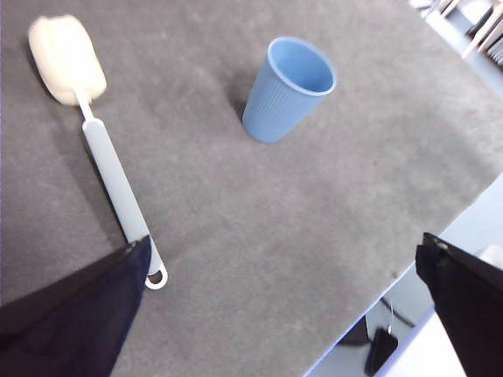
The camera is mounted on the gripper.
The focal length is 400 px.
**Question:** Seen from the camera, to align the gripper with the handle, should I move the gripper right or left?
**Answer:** left

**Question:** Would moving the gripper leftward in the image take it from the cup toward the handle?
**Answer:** yes

